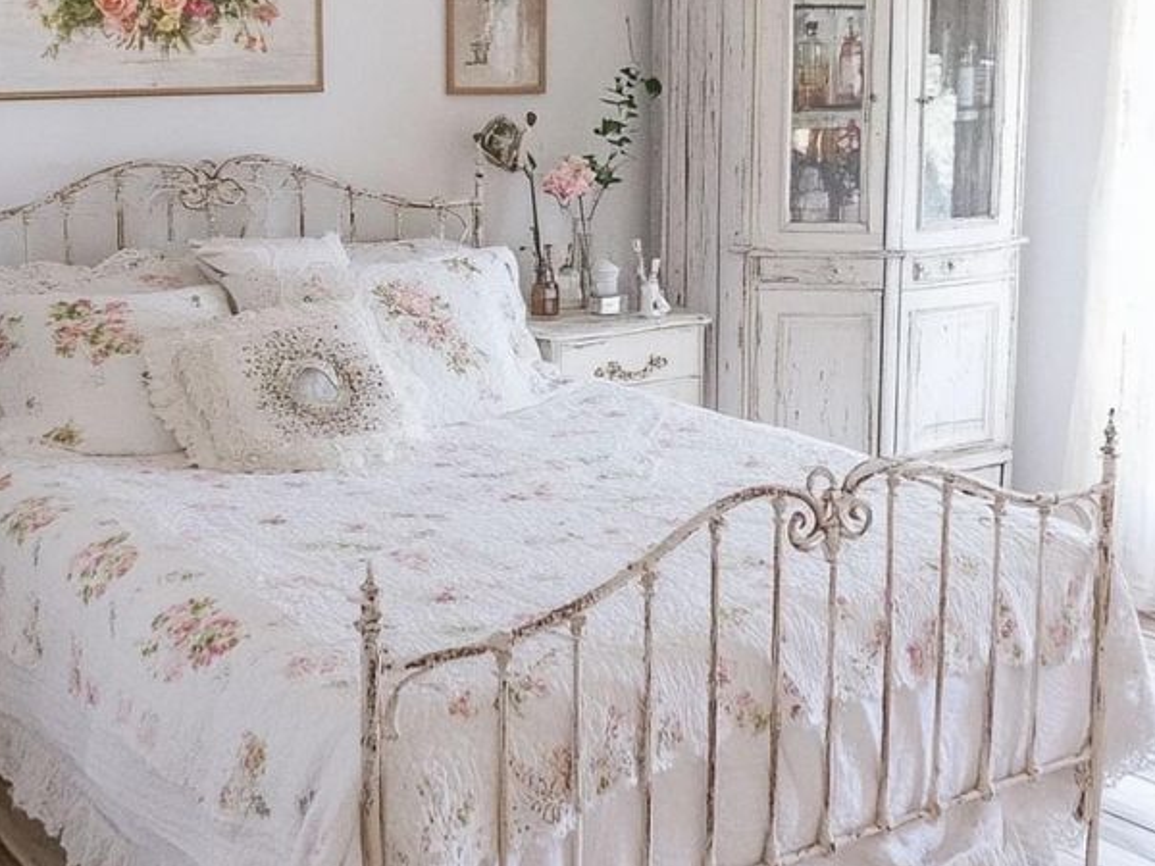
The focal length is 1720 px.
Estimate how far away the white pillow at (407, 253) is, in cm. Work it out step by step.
Opposite edges: (350, 259), (469, 246)
Physical size ~ 30.8 cm
Apparent size = sqrt((469 - 350)**2 + (259 - 246)**2) = 120 px
Distance = focal length * physical size / apparent size = 1720 * 30.8 / 120 = 441.5 cm
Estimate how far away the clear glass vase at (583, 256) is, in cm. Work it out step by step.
Opposite edges: (581, 202), (587, 310)
Physical size ~ 31.8 cm
Apparent size = sqrt((587 - 581)**2 + (310 - 202)**2) = 108 px
Distance = focal length * physical size / apparent size = 1720 * 31.8 / 108 = 506.4 cm
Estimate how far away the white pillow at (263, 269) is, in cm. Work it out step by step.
Opposite edges: (209, 275), (349, 253)
Physical size ~ 32.2 cm
Apparent size = sqrt((349 - 209)**2 + (275 - 253)**2) = 142 px
Distance = focal length * physical size / apparent size = 1720 * 32.2 / 142 = 390.0 cm
